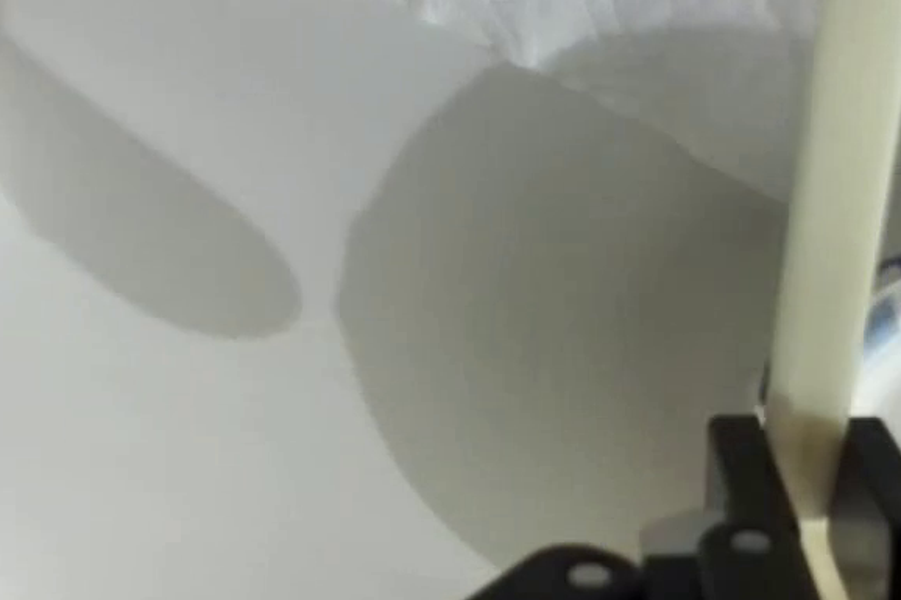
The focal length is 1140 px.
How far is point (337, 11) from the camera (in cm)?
22.7
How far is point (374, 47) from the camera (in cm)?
22.9
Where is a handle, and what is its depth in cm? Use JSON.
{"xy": [848, 170], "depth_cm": 14.5}
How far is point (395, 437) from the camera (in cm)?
27.1
